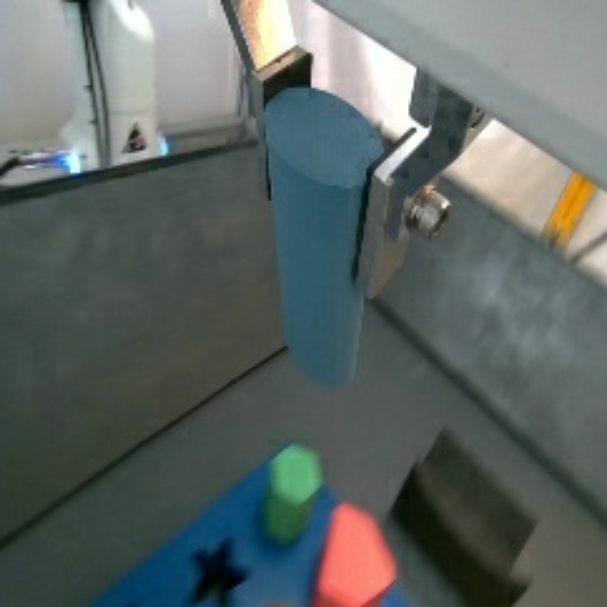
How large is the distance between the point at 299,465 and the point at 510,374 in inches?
14.99

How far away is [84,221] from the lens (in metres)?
0.38

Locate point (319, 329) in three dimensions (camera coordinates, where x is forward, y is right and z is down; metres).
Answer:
(0.156, 0.006, 0.008)

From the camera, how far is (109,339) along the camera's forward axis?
0.40 m

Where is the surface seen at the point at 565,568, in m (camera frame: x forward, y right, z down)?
(0.439, 0.294, 0.223)

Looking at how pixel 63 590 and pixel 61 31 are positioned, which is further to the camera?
pixel 61 31

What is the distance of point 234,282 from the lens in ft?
1.63

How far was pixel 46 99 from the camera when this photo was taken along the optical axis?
0.82 metres

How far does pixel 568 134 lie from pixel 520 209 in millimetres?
704

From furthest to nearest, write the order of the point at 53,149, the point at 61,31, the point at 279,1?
the point at 61,31 > the point at 53,149 > the point at 279,1

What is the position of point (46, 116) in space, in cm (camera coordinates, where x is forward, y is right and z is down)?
(83.2, -55.3, -30.2)

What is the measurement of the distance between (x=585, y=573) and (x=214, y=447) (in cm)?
43.0

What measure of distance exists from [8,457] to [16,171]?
40.2 centimetres

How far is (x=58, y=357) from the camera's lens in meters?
0.36

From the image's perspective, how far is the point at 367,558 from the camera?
29.1 cm

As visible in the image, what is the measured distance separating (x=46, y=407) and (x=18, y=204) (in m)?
0.14

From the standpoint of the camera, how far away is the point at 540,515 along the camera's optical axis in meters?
0.48

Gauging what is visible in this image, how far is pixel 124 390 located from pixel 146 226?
0.13 meters

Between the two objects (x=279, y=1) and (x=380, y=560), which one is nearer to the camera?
(x=279, y=1)

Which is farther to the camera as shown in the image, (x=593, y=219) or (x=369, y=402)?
(x=593, y=219)

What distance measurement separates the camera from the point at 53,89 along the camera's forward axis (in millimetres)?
818

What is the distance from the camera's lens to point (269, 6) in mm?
120

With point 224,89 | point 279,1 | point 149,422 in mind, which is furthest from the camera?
point 224,89
